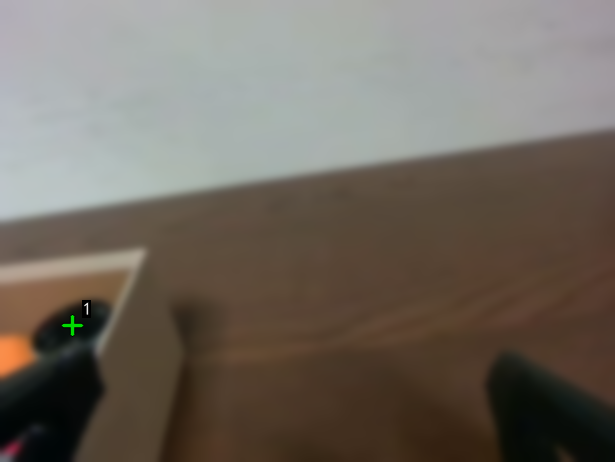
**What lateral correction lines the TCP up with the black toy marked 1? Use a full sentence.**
For the fingers to line up with the black toy marked 1, the hand should shift 5.5 inches to the left.

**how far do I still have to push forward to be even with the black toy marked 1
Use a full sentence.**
The gripper's remaining advance to be level with the black toy marked 1 is 5.6 inches.

